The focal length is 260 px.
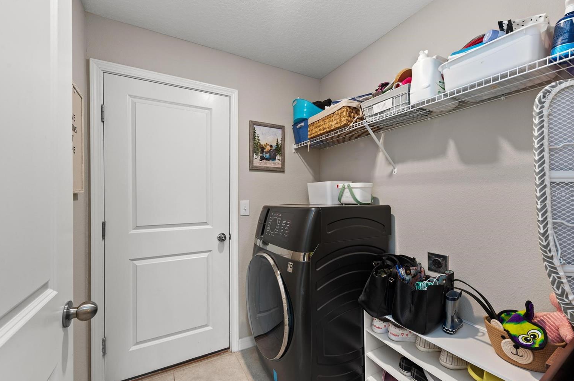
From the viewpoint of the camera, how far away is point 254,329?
1726mm

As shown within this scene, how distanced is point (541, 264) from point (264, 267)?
135cm

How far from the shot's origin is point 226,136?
2.09 metres

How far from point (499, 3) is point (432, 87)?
20.0 inches

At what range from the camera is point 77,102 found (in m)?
1.41

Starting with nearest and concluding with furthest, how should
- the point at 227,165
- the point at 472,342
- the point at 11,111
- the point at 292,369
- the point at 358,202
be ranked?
the point at 11,111 → the point at 472,342 → the point at 292,369 → the point at 358,202 → the point at 227,165

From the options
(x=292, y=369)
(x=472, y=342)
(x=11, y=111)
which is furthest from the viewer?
(x=292, y=369)

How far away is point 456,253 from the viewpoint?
1.44 meters

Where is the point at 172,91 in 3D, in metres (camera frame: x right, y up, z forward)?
(-0.86, 0.74, 1.90)

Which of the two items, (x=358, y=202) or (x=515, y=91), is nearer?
(x=515, y=91)

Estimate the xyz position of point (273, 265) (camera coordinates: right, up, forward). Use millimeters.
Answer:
(-85, -446, 1510)

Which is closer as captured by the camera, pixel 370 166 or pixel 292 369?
pixel 292 369

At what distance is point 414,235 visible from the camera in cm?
165

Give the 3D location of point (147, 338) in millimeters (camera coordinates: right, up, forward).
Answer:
(-991, -1051, 1785)

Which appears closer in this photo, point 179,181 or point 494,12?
point 494,12

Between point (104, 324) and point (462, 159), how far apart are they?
243 centimetres

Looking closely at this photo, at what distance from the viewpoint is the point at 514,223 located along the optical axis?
4.00 feet

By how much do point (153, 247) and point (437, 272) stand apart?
1.87 metres

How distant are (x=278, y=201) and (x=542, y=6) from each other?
1.91m

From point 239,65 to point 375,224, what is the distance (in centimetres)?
170

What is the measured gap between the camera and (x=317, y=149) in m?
2.55

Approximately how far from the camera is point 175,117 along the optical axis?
191 cm

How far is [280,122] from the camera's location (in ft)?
7.74
